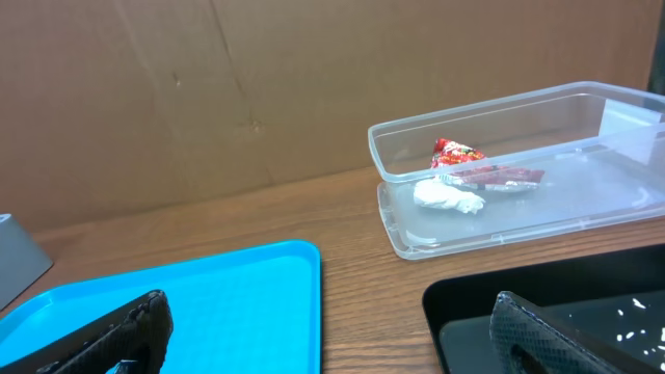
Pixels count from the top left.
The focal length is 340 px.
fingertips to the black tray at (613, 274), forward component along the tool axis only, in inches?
5.9 inches.

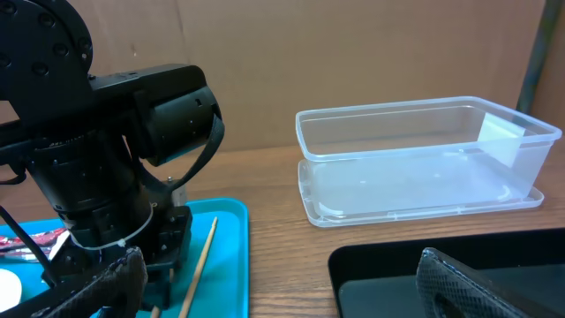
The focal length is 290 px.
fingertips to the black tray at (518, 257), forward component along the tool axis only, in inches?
6.2 inches.

